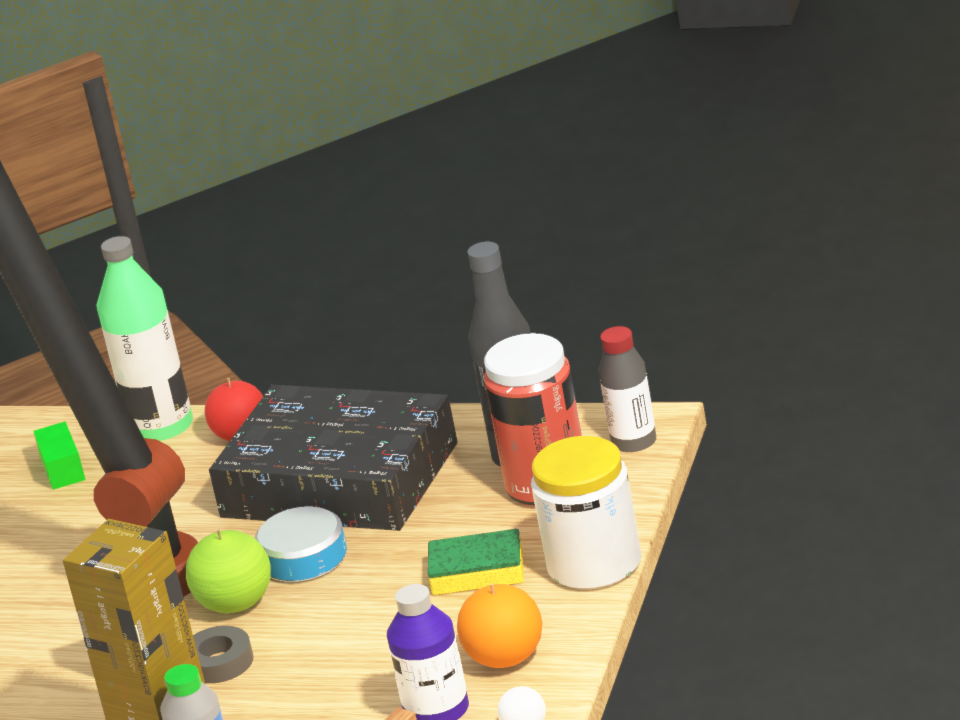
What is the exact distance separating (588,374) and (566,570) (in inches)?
84.37

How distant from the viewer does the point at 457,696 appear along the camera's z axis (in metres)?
3.106

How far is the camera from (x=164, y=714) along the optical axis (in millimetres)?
3067

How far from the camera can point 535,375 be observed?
3309 mm

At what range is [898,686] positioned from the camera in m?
4.577

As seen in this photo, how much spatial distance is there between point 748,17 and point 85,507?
3.011 meters

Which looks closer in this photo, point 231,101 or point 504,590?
point 504,590

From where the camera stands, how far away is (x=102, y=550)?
3055mm

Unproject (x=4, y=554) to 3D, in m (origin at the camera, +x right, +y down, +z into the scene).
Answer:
(-0.468, 0.191, 3.473)

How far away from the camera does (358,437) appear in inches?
135.42

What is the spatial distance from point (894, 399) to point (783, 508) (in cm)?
30.7

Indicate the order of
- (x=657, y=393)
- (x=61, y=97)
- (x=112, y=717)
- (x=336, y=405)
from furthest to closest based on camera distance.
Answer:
1. (x=657, y=393)
2. (x=61, y=97)
3. (x=336, y=405)
4. (x=112, y=717)

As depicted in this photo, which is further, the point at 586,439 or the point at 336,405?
the point at 336,405

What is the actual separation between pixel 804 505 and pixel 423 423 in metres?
1.621

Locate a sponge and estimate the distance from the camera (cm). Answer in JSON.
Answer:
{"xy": [475, 561], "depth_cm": 327.7}

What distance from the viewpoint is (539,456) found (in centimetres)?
324.0

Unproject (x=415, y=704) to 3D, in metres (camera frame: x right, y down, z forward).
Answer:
(-0.057, 0.303, 3.101)

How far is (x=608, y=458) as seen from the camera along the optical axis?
3218mm
